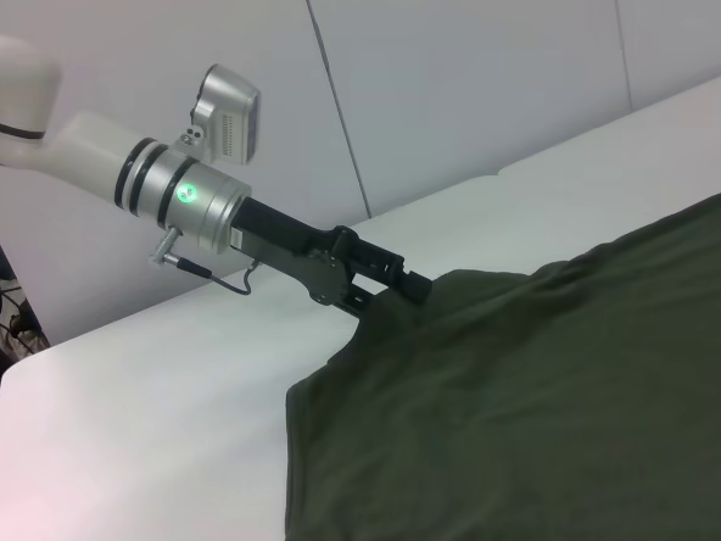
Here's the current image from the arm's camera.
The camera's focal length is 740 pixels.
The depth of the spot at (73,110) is 769 millimetres.
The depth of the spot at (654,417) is 403 millimetres.
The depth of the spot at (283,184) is 867 millimetres.
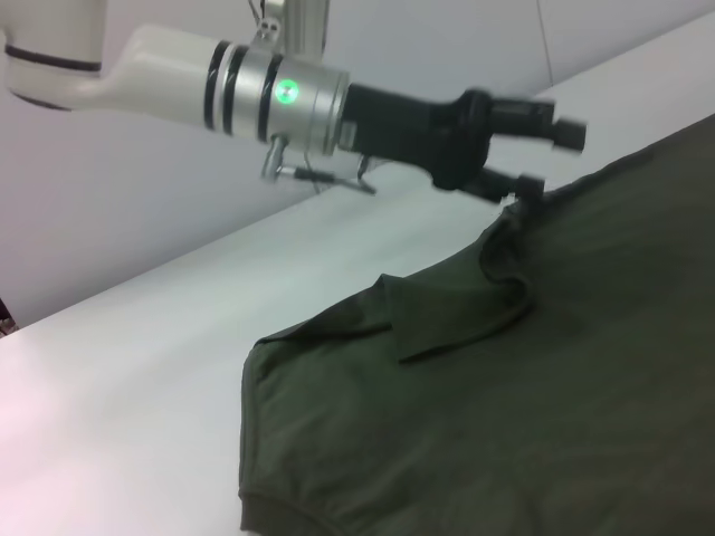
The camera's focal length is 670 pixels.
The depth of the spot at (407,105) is 443 millimetres.
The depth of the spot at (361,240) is 683 millimetres.
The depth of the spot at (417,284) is 525 millimetres.
